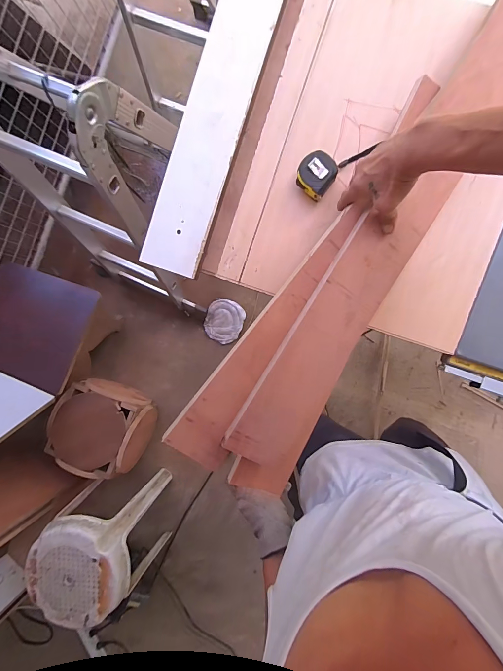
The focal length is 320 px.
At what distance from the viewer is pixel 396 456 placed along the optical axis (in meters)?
0.585

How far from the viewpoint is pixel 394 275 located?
1.577 ft

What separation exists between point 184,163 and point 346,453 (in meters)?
0.630

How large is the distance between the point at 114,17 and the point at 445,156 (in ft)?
4.867

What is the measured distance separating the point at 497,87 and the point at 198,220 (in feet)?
1.581

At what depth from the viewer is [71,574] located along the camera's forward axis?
3.217 feet

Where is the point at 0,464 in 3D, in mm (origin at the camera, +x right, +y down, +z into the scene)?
(-910, 465, 1142)

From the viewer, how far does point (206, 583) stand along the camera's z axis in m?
1.391

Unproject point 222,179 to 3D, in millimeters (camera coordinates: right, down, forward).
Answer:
(-52, -279, 564)

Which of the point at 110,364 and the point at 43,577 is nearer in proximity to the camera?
the point at 43,577

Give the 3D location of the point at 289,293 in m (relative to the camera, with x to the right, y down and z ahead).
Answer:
(0.058, -0.064, 0.482)

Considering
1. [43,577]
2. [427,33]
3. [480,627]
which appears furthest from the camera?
[43,577]

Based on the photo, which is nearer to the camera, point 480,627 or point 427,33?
point 480,627

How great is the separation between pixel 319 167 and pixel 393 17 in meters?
0.273

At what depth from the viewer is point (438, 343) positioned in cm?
54.2

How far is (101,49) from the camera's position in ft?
3.939

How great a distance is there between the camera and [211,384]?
19.27 inches

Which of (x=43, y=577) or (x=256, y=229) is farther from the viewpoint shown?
(x=43, y=577)

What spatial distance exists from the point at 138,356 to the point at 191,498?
686mm

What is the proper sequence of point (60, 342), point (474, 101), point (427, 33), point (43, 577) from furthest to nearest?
1. point (60, 342)
2. point (43, 577)
3. point (427, 33)
4. point (474, 101)

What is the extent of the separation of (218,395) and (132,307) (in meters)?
1.200

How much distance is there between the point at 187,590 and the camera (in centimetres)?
138.1

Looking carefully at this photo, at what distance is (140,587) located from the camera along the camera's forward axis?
128.4 cm
